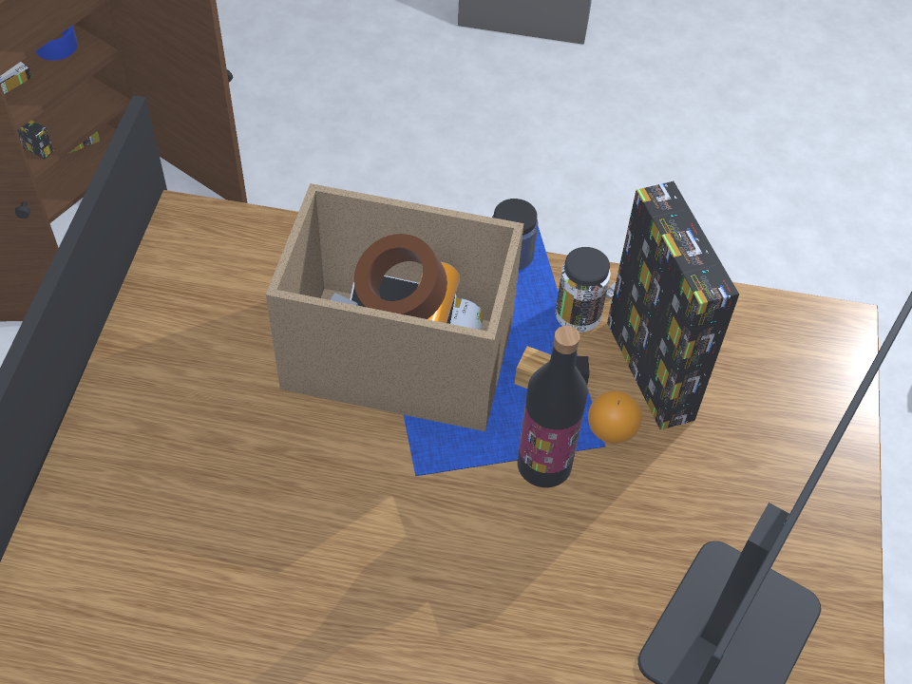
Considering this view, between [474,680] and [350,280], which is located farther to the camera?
[350,280]

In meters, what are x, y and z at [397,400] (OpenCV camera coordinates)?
(-0.081, 0.081, 1.731)

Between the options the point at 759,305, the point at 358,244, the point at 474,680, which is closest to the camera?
the point at 474,680

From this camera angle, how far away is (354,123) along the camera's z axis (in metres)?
3.043

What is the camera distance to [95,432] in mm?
1727

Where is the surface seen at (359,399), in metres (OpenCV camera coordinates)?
(-0.136, 0.081, 1.751)

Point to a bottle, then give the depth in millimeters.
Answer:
[553, 414], 1546 millimeters

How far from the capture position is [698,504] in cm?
169.0

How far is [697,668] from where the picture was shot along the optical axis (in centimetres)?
154.5

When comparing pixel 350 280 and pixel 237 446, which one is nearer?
pixel 237 446

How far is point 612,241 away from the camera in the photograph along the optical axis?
2.847 m

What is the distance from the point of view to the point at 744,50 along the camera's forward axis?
3242 mm

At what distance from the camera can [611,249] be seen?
9.295 ft

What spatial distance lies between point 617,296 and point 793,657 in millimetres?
552

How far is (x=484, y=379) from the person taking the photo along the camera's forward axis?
1.642 meters

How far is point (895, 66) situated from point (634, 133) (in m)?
0.752

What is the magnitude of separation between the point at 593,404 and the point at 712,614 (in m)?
0.344

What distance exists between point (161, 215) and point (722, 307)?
913mm
